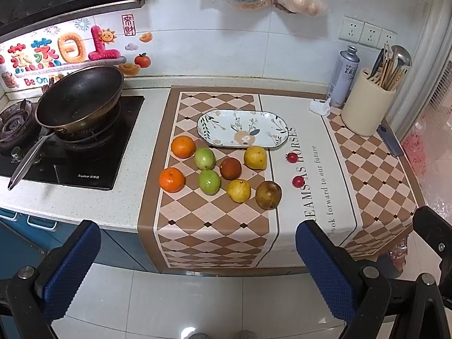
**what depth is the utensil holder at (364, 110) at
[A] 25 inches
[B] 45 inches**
[A] 25 inches

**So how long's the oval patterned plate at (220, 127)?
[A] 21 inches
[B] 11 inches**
[B] 11 inches

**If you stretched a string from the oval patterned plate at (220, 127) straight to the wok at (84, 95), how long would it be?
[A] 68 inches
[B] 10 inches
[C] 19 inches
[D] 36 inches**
[C] 19 inches

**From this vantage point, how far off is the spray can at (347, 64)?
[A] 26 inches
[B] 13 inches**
[A] 26 inches

